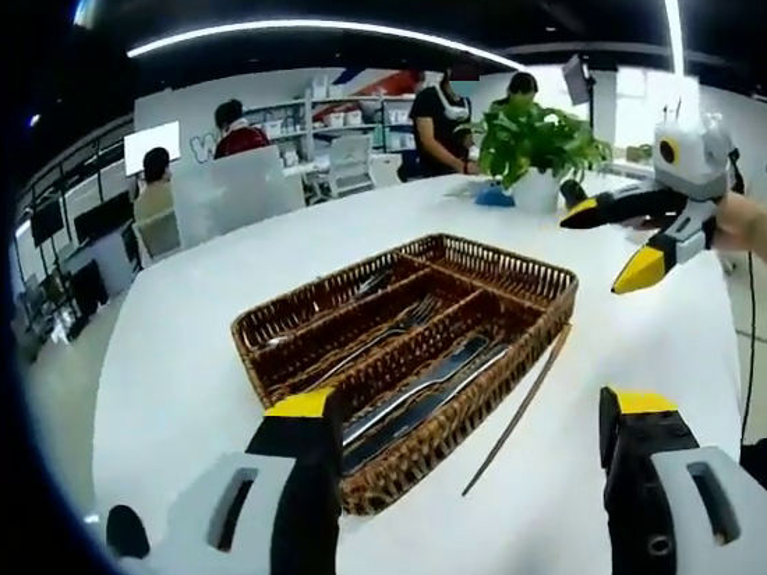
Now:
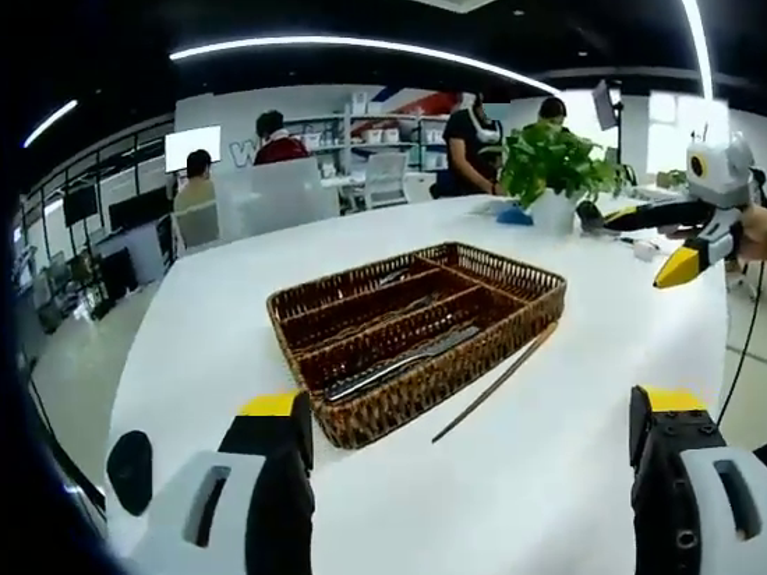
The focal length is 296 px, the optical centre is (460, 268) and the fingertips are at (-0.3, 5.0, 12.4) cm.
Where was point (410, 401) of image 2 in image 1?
[430, 451]
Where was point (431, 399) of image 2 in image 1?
[452, 441]
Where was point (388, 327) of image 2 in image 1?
[385, 355]
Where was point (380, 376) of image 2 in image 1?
[384, 416]
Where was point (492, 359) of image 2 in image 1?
[512, 380]
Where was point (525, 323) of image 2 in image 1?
[543, 333]
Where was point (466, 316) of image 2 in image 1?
[469, 326]
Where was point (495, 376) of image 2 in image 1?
[518, 399]
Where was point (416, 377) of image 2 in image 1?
[437, 429]
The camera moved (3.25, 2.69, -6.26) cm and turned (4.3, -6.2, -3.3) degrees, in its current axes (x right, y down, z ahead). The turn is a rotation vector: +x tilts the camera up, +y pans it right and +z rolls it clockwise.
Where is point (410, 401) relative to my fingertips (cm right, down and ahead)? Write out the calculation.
Match in image 1: (430, 451)
Lens distortion: too large to triangulate
Estimated depth ≈ 22.9 cm
Right of the camera ≈ -4.2 cm
Down from the camera ≈ 11.2 cm
From the fingertips = (right, down, depth) − fingertips = (-4.2, 11.2, 22.9) − (-0.3, 5.0, 12.4) = (-3.9, 6.2, 10.5) cm
Between the fingers? no
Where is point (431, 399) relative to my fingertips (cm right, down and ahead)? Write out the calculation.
Match in image 1: (452, 441)
Lens distortion: too large to triangulate
Estimated depth ≈ 24.6 cm
Right of the camera ≈ -2.6 cm
Down from the camera ≈ 11.8 cm
From the fingertips = (right, down, depth) − fingertips = (-2.6, 11.8, 24.6) − (-0.3, 5.0, 12.4) = (-2.3, 6.8, 12.2) cm
Between the fingers? no
